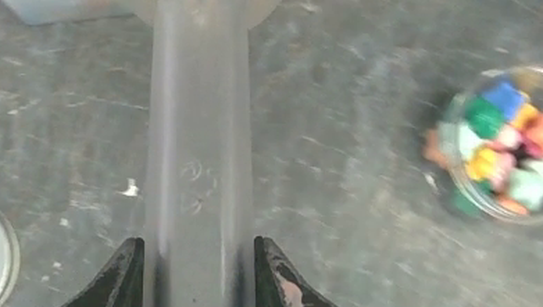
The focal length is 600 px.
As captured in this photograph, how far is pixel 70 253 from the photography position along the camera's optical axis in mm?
357

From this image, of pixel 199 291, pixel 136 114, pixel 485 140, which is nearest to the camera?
pixel 199 291

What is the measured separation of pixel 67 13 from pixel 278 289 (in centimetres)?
31.0

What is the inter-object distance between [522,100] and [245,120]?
0.834 ft

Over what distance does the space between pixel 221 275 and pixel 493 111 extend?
261mm

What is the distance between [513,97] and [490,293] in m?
0.115

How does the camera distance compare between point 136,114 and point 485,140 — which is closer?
point 485,140

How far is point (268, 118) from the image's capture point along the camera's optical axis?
0.377 metres

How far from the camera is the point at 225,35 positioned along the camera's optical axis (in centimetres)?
15.3

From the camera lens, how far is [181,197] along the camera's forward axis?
13.4cm

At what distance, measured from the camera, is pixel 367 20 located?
390 millimetres

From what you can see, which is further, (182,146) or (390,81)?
(390,81)

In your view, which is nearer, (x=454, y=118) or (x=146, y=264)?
(x=146, y=264)

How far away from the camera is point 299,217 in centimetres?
36.8

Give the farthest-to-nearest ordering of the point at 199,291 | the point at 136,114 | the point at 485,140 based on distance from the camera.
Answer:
the point at 136,114, the point at 485,140, the point at 199,291

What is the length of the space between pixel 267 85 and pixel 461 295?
17.1 centimetres

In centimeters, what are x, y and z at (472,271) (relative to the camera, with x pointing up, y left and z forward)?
(-7.0, -11.8, 36.8)

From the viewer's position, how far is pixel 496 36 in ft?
1.290

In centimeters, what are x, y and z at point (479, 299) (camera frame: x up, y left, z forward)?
(-8.6, -12.2, 36.6)

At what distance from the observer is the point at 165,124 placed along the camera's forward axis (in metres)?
0.141

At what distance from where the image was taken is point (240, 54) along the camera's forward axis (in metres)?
0.155

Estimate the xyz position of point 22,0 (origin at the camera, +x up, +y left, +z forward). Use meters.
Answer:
(0.090, 0.146, 0.342)

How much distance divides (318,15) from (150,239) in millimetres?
284
